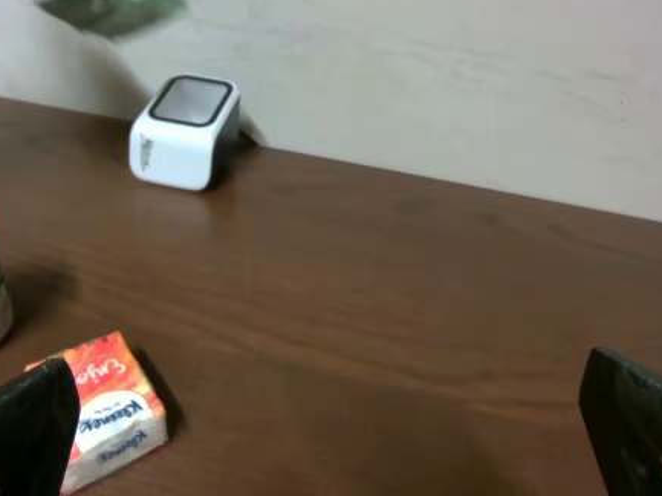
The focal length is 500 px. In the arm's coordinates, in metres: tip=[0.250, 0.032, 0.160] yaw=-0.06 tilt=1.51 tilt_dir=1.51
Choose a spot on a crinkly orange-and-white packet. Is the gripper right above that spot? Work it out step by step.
Crinkly orange-and-white packet: at (121, 429)
Going straight down, the gripper lands: below the picture
Offset right in the picture ≈ -0.084 m
Offset up in the picture ≈ 0.092 m
Picture right, in the arm's axes = (cos(yaw), sin(yaw)) = (cos(-0.06), sin(-0.06)) = (0.998, -0.060)
Picture up, in the arm's axes = (-sin(yaw), cos(yaw)) = (0.060, 0.998)
Move = offset right · picture right + offset up · picture up = -0.084 · (0.998, -0.060) + 0.092 · (0.060, 0.998) = (-0.078, 0.097) m
Target = tip + move = (0.250, 0.032) + (-0.078, 0.097) = (0.172, 0.129) m
Distance to move = √((-0.078)² + 0.097²) = 0.124 m
Lined up (within 0.02 m)? 0.124 ≥ 0.02, so no
